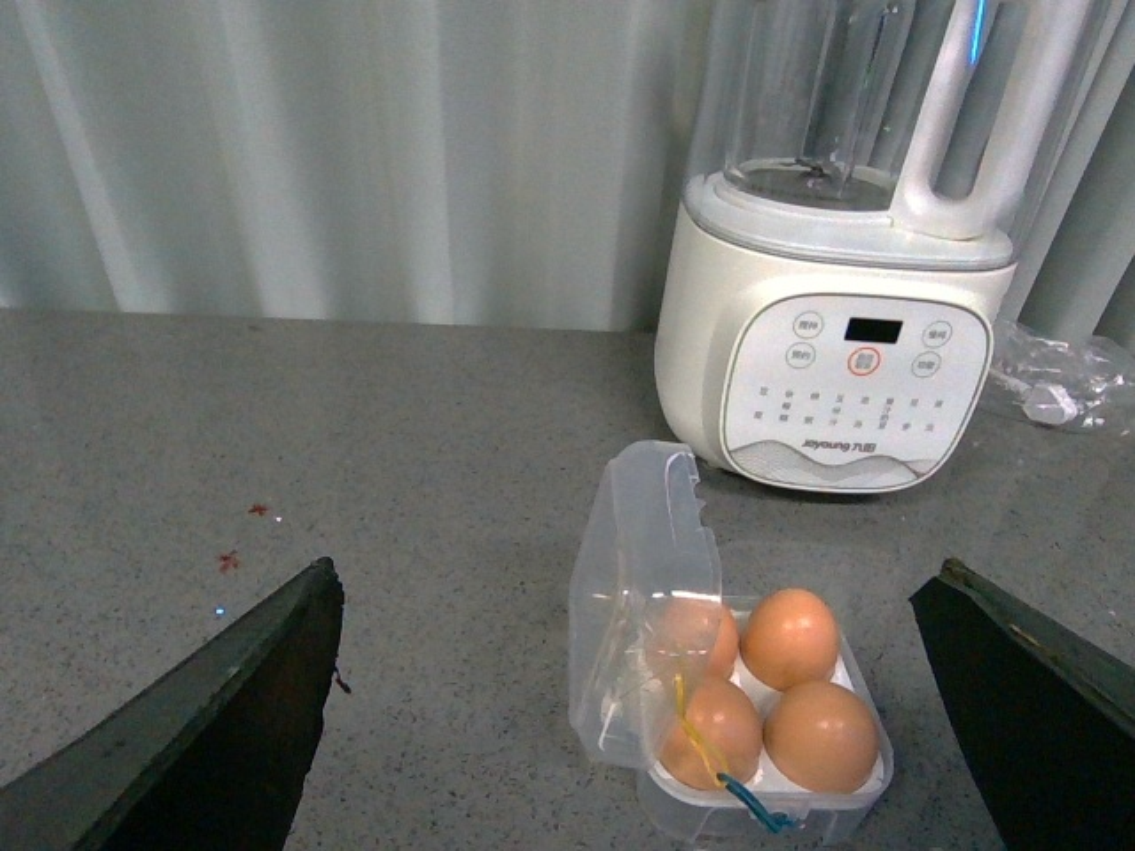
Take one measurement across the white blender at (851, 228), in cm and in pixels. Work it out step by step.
Actual size ≈ 20.1 cm
Edges: (683, 199), (1015, 257)
Size in the image = √((1015 - 683)² + (257 - 199)²) = 337 px
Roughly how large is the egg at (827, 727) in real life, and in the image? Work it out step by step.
Actual size ≈ 4.2 cm
Edges: (799, 785), (847, 689)
Size in the image = √((847 - 799)² + (785 - 689)²) = 107 px
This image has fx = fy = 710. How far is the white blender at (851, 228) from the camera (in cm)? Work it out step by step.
Depth = focal length · actual size / size in the image = 710 · 20.1 / 337 = 42.3 cm
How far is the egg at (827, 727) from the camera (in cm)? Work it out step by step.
Depth = focal length · actual size / size in the image = 710 · 4.2 / 107 = 27.9 cm
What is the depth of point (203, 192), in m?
0.636
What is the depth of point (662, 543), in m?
0.236
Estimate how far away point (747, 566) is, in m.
0.433
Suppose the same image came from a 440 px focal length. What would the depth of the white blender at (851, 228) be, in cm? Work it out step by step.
Depth = focal length · actual size / size in the image = 440 · 20.1 / 337 = 26.2 cm
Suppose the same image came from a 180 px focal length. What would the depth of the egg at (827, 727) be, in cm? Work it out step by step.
Depth = focal length · actual size / size in the image = 180 · 4.2 / 107 = 7.1 cm
